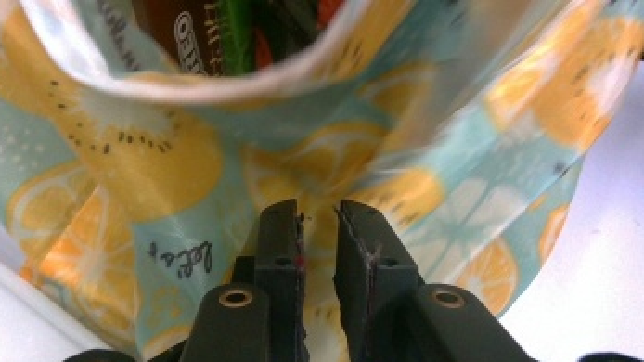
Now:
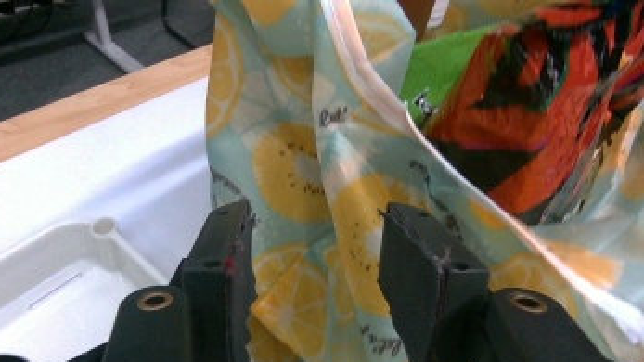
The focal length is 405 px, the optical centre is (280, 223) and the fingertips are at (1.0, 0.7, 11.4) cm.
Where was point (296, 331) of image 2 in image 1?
[112, 282]
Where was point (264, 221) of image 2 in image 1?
[15, 131]
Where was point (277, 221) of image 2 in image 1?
[37, 129]
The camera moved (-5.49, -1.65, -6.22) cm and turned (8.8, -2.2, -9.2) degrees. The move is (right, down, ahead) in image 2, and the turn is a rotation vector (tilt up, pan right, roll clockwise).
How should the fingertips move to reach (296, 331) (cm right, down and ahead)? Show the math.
In image 1: (112, 282)
Lens distortion: small
With the camera's turn undone = (112, 282) rotated by (-8.8, 2.2, 9.2) degrees = (113, 318)
Disparity in x = 113 - 296 = -183 px
Pixels from centre = 113 - 280 = -167 px
Depth = (focal length · move right - pixels from centre · move ahead) / disparity = (405 · (-5.49) - (-167) · (-6.22)) / (-183) = (-2223.45 - 1038.74) / (-183) = -3262.19 / (-183) = 17.8 cm
Right of the camera = (x - centre x) · depth / focal length = (296 - 280) · 17.8 / 405 = 0.7 cm
Down from the camera = (y - centre y) · depth / focal length = (331 - 223) · 17.8 / 405 = 4.7 cm
Offset = (right, down, depth) - fingertips = (0.7, 4.7, 17.8) - (1.0, 0.7, 11.4) = (-0.3, 4.0, 6.4) cm
Between the fingers? no
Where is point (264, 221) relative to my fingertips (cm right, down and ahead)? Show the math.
In image 1: (15, 131)
Lens distortion: small
With the camera's turn undone = (15, 131) rotated by (-8.8, 2.2, 9.2) degrees = (56, 158)
Disparity in x = 56 - 264 = -208 px
Pixels from centre = 56 - 280 = -224 px
Depth = (focal length · move right - pixels from centre · move ahead) / disparity = (405 · (-5.49) - (-224) · (-6.22)) / (-208) = (-2223.45 - 1393.28) / (-208) = -3616.73 / (-208) = 17.4 cm
Right of the camera = (x - centre x) · depth / focal length = (264 - 280) · 17.4 / 405 = -0.7 cm
Down from the camera = (y - centre y) · depth / focal length = (221 - 223) · 17.4 / 405 = -0.1 cm
Offset = (right, down, depth) - fingertips = (-0.7, -0.1, 17.4) - (1.0, 0.7, 11.4) = (-1.7, -0.8, 6.0) cm
Between the fingers? no
